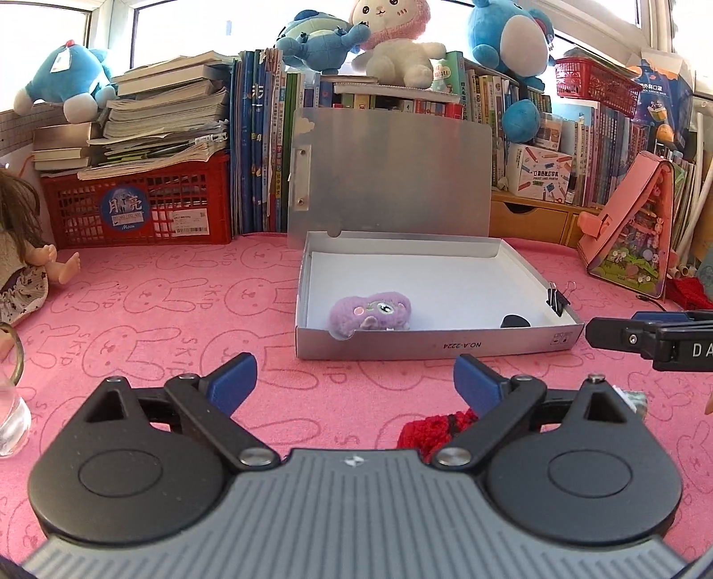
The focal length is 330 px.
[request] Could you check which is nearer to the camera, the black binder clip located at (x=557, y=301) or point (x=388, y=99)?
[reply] The black binder clip located at (x=557, y=301), by the look of it.
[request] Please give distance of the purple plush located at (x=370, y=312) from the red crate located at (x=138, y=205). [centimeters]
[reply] Around 42.6cm, point to point.
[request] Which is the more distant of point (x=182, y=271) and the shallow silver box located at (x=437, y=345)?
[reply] Point (x=182, y=271), I'd say.
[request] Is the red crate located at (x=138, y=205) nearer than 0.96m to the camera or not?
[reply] yes
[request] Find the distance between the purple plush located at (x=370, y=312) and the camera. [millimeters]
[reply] The depth is 291mm.
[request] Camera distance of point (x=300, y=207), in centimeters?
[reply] 48.1cm from the camera.
